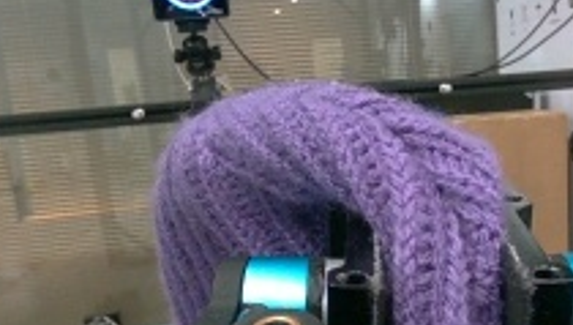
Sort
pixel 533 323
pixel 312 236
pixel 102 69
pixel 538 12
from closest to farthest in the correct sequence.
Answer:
1. pixel 533 323
2. pixel 312 236
3. pixel 538 12
4. pixel 102 69

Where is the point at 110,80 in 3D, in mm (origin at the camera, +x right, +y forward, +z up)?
(-647, 2356, 301)

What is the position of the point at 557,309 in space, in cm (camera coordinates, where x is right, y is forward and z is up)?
(3.9, 7.9, -2.1)

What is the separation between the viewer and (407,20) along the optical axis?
7.972 feet

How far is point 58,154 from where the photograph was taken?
8.173ft

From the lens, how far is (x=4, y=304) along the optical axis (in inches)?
99.73

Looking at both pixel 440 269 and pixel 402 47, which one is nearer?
pixel 440 269

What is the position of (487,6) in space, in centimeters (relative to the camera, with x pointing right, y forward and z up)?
(83.2, 242.1, 64.3)

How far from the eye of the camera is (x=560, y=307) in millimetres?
79

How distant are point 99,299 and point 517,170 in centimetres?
174.9

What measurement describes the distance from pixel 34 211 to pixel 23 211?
0.135 ft

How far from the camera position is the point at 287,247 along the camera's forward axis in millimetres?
124

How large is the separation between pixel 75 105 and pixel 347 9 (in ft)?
3.639

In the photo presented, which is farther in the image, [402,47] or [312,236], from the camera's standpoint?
[402,47]

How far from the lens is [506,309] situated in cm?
8.7

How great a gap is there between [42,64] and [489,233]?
246.1cm

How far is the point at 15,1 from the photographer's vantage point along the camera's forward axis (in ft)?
7.618

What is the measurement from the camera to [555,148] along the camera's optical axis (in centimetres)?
181.3

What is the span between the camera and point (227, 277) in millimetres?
88

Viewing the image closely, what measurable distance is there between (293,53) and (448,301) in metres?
2.394

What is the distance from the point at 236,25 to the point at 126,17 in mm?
400

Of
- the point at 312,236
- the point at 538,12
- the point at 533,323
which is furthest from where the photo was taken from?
the point at 538,12
